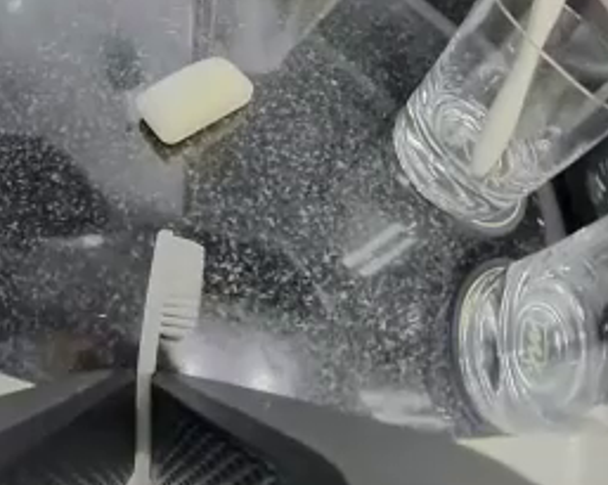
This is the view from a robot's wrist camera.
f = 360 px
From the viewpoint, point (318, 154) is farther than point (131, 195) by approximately 4.1 centimetres.
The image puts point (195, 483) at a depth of 9.1 centimetres.
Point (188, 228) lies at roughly 14.7 centimetres from the camera.
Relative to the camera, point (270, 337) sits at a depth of 14.5 centimetres.
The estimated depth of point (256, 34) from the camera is 20.5 centimetres.
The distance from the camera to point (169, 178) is 15.2 centimetres.
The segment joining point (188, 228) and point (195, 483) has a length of 9.6 centimetres.
